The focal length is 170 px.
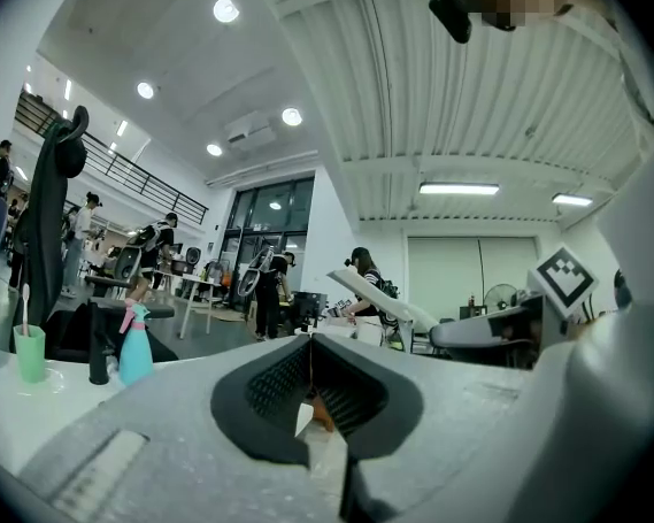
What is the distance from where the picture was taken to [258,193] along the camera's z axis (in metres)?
5.46

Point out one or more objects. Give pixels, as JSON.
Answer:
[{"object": "white long-bladed squeegee", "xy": [377, 295]}, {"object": "toothbrush", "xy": [25, 308]}, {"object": "white desk", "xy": [29, 415]}, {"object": "pink trigger", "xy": [127, 322]}]

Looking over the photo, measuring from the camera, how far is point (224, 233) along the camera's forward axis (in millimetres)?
5305

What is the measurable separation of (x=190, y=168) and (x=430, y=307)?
8.28 metres

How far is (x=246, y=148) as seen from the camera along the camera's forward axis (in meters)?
4.48

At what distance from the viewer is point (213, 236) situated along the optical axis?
510.1 cm

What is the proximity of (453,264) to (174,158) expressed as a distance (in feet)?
28.14

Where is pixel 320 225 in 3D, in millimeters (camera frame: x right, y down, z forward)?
(-168, -892, 4266)

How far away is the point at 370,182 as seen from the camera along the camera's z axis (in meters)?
2.59

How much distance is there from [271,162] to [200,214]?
10.656 feet

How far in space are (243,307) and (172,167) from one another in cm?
517.7

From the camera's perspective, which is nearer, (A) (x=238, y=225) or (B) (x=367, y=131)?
(B) (x=367, y=131)

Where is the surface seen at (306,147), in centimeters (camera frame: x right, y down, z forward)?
(-57.2, -337.4, 450.7)

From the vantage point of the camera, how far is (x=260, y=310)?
8.266 ft

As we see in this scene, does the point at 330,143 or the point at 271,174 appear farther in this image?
the point at 271,174

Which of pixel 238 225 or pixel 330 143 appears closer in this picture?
pixel 330 143

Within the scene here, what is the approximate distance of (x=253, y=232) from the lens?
5.06m

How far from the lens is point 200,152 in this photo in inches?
173.73
